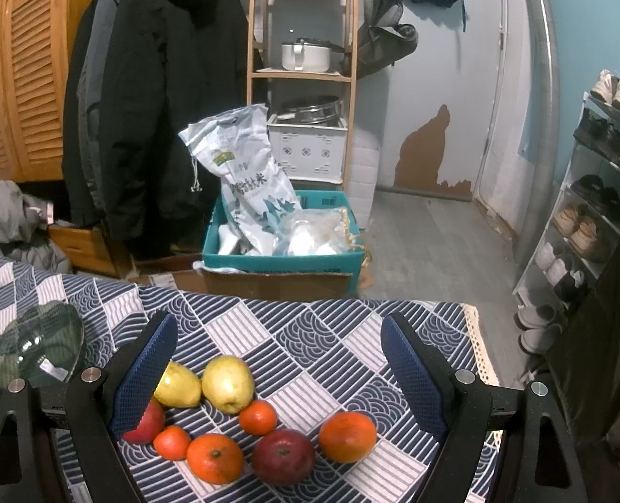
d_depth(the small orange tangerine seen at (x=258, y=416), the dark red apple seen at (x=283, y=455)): 48 mm
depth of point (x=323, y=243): 649 mm
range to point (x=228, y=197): 626 mm
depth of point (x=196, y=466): 227 mm
